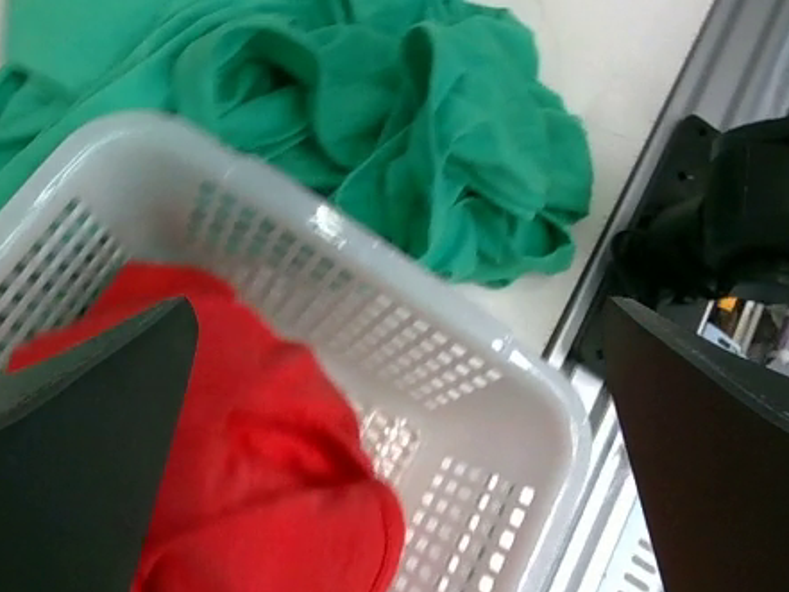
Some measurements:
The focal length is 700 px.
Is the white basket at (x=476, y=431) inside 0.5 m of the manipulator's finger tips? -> yes
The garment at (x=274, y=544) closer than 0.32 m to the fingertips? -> yes
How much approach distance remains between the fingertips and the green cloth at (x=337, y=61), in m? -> 0.221 m
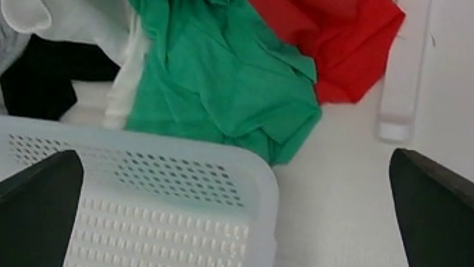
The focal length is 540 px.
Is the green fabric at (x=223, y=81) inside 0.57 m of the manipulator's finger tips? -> yes
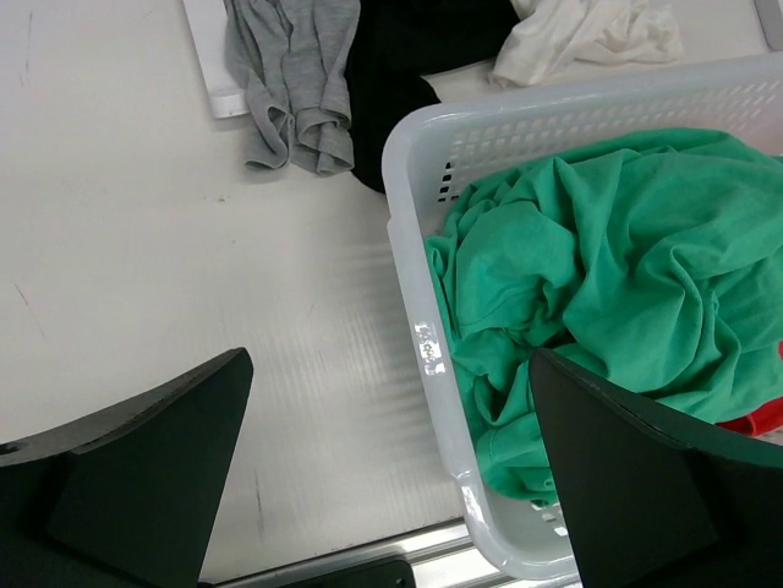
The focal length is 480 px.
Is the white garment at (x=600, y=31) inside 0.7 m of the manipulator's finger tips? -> yes
